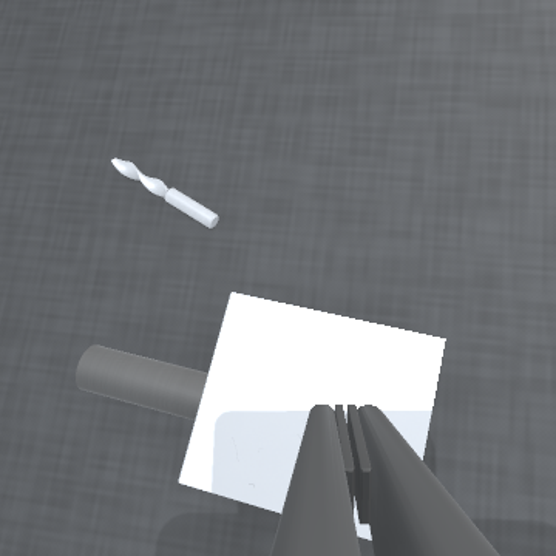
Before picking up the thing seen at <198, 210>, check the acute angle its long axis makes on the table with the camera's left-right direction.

34 degrees

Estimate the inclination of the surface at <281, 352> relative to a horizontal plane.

0 degrees

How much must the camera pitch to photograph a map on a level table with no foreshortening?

17 degrees

